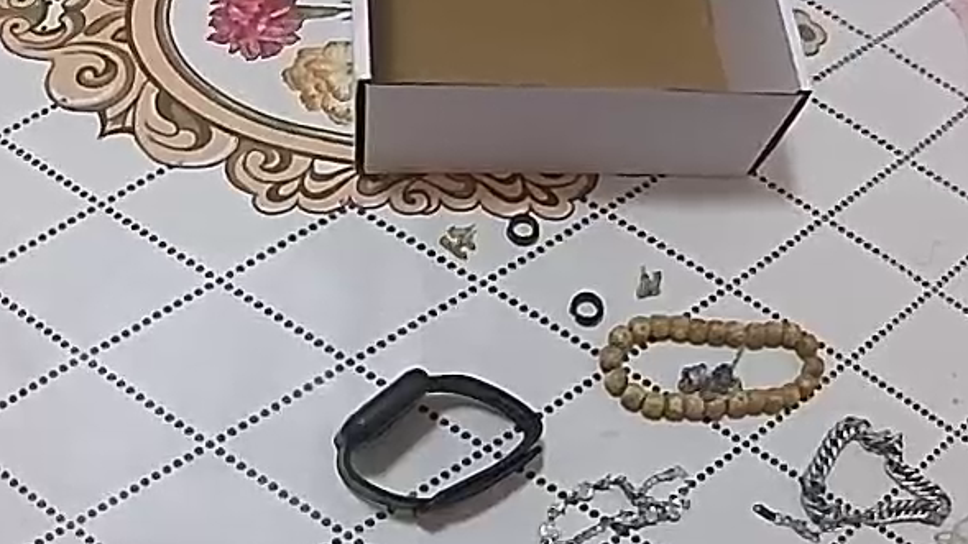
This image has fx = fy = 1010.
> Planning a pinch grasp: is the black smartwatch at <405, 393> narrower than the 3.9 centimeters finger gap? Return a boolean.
False
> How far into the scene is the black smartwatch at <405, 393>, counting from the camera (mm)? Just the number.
379
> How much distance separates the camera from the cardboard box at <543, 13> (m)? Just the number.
0.458
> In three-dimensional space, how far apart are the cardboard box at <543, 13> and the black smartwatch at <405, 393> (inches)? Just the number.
7.8
